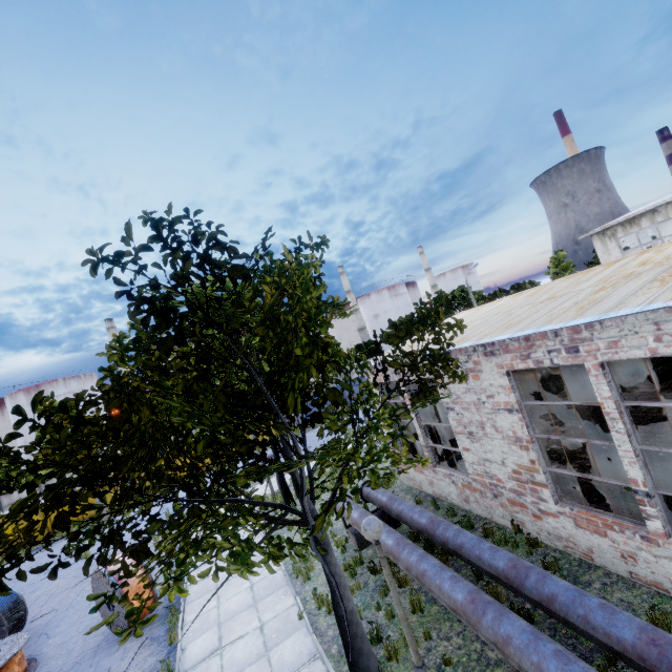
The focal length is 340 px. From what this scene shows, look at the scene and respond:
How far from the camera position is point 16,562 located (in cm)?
299

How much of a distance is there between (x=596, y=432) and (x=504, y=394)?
3769 mm

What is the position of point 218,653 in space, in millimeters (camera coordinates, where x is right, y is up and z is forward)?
(-2823, -7659, 8102)

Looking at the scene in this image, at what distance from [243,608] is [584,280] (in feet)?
43.2

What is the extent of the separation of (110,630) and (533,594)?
12.3 m

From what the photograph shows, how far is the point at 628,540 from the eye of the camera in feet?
20.4

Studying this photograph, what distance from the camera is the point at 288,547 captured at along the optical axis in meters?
11.6

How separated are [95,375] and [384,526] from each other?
71307 mm

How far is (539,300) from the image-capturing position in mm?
9477

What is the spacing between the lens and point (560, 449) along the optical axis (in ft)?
38.8

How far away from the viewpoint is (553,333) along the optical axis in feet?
20.8

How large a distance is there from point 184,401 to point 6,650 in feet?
44.4

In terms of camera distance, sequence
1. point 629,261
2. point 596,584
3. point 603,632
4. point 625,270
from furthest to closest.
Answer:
point 629,261 → point 625,270 → point 596,584 → point 603,632

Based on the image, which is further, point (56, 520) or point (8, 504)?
point (8, 504)

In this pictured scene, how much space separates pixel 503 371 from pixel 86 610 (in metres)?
16.6

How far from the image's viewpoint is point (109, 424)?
3.49 m

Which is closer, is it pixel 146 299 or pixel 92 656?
pixel 146 299

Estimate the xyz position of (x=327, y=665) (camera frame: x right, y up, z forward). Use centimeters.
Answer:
(-18, -651, 664)

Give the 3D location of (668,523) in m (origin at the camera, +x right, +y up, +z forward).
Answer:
(5.59, -3.15, 5.65)

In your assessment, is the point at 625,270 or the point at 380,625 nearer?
the point at 380,625

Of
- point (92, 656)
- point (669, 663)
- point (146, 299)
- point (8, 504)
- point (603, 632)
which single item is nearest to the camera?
point (146, 299)

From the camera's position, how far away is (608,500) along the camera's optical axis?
8.53 m

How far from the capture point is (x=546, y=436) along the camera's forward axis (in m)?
7.26
